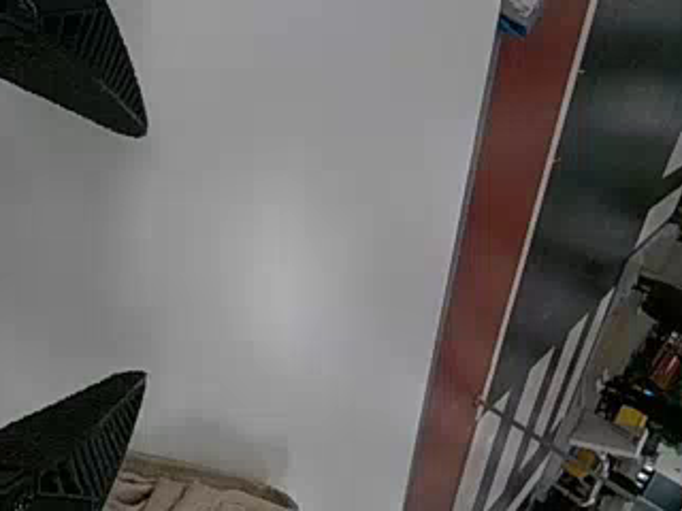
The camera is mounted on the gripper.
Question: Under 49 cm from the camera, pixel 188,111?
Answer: yes

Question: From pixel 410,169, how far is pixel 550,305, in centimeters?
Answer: 394.1 cm

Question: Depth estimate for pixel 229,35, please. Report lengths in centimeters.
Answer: 22.9 cm

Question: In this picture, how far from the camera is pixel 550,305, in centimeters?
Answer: 389.9 cm

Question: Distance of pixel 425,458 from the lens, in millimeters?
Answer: 3051 mm

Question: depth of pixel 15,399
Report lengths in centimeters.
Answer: 23.8 cm

